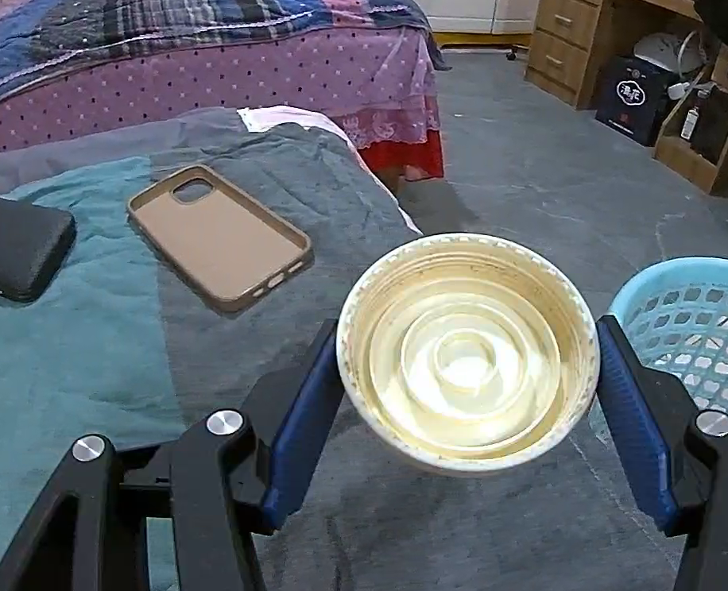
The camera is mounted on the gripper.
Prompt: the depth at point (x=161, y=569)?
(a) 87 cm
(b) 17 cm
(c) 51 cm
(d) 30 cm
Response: b

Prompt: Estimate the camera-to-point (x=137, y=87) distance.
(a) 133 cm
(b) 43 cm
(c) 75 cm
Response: c

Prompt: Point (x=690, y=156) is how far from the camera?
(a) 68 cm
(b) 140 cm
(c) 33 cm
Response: b

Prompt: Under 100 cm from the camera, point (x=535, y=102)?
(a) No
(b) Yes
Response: a

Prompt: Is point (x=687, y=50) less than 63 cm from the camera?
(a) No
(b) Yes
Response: a

